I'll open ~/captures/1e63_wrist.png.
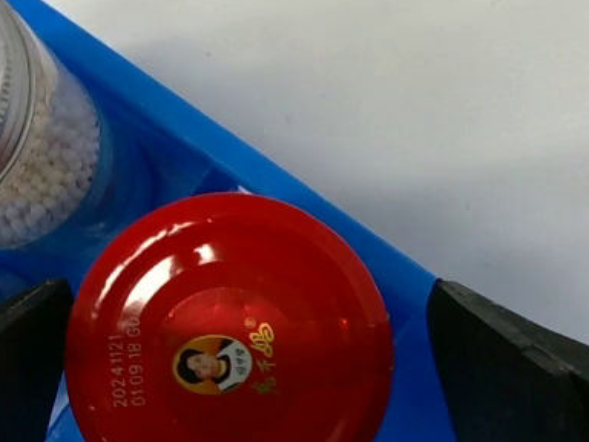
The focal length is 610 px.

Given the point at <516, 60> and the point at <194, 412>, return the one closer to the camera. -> point at <194, 412>
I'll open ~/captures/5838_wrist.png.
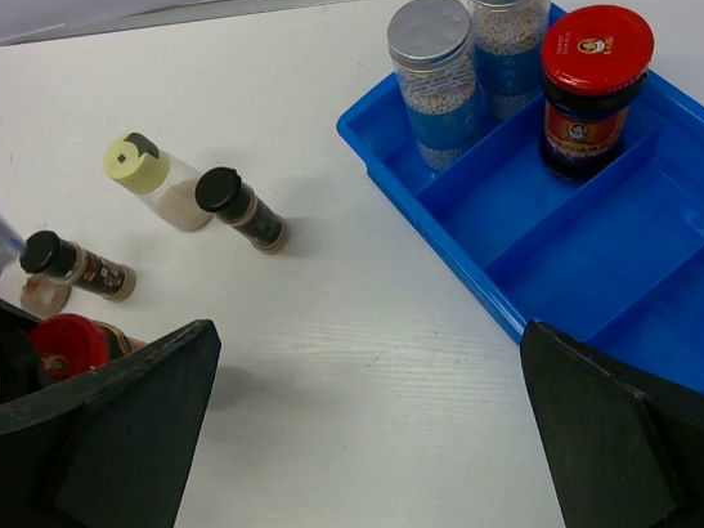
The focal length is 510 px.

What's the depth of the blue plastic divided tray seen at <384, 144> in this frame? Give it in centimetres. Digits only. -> 46.3
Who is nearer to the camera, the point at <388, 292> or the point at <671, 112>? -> point at <671, 112>
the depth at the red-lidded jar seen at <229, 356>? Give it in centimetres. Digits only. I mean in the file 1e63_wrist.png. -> 11.8
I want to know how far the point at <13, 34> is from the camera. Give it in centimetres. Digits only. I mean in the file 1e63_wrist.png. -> 11.3
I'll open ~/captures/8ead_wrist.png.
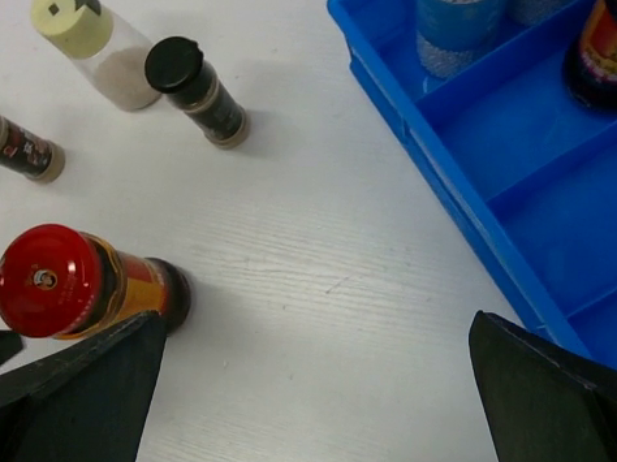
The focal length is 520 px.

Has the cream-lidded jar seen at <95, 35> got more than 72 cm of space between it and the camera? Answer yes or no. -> No.
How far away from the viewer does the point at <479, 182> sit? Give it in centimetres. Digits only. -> 37.6
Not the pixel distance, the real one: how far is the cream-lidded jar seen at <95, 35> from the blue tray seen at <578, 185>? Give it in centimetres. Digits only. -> 36.3
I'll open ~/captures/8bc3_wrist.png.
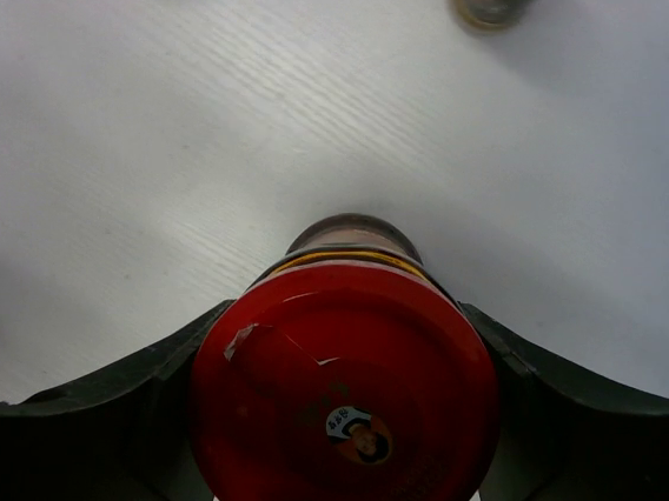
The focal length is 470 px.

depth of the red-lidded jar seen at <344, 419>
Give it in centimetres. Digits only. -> 8.9
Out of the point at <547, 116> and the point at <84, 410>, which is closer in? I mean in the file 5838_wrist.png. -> point at <84, 410>
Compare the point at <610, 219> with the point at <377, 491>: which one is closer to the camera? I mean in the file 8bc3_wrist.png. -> point at <377, 491>
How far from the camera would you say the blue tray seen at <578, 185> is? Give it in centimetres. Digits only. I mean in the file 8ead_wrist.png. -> 35.9
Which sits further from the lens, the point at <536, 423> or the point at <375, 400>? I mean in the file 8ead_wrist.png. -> point at <375, 400>
